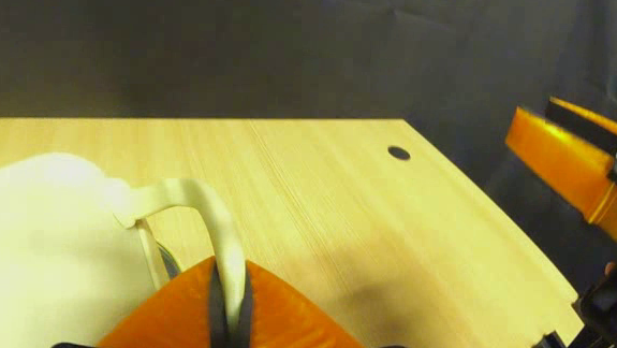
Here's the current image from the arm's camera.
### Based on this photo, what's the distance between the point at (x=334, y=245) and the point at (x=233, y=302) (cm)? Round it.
41

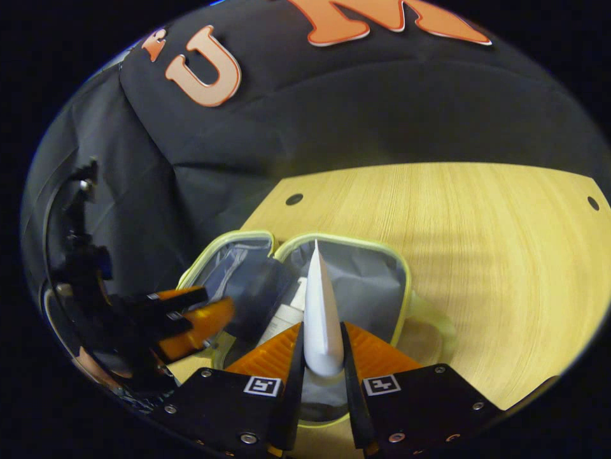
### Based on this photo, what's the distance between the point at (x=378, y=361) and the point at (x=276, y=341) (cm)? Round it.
6

